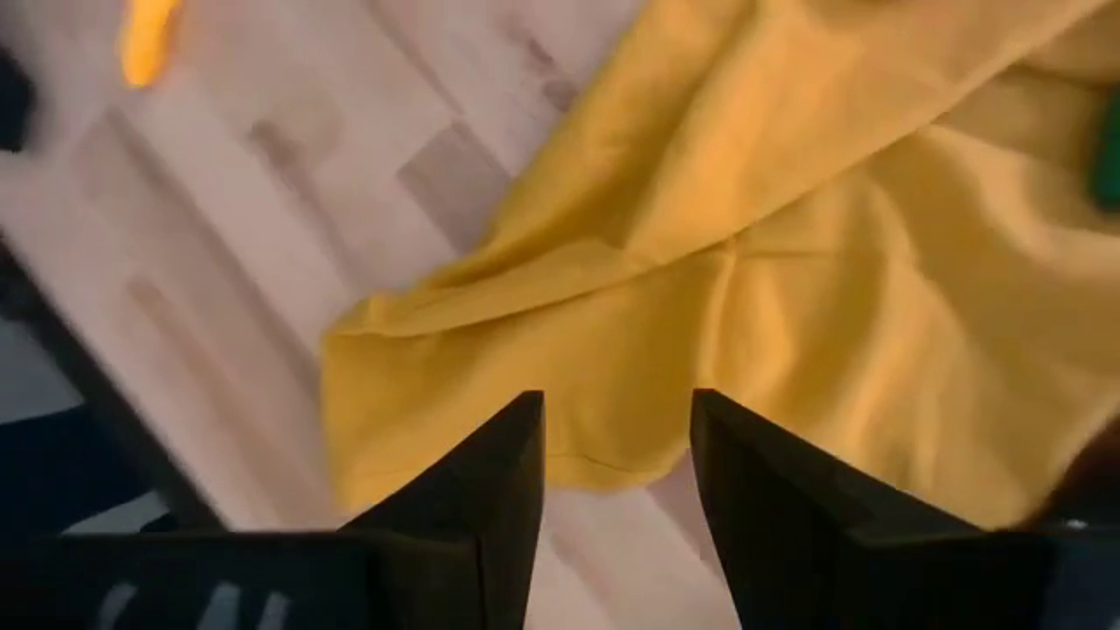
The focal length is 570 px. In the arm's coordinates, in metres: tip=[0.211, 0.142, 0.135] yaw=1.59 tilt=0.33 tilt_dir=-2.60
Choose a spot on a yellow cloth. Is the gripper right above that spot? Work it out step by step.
Yellow cloth: pixel (788, 263)
Where the gripper would land: (650, 335)
Error right in the picture ≈ 0.057 m
Error up in the picture ≈ 0.031 m
Picture right, in the arm's axes = (cos(yaw), sin(yaw)) = (cos(1.59), sin(1.59)) = (-0.019, 1.000)
Picture up, in the arm's axes = (-sin(yaw), cos(yaw)) = (-1.000, -0.019)
Move = error right · picture right + error up · picture up = 0.057 · (-0.019, 1.000) + 0.031 · (-1.000, -0.019) = (-0.032, 0.056) m
New position = tip + move = (0.211, 0.142) + (-0.032, 0.056) = (0.179, 0.198) m
Distance to move = √((-0.032)² + 0.056²) = 0.064 m
Lined up (within 0.02 m)? 0.064 ≥ 0.02, so no
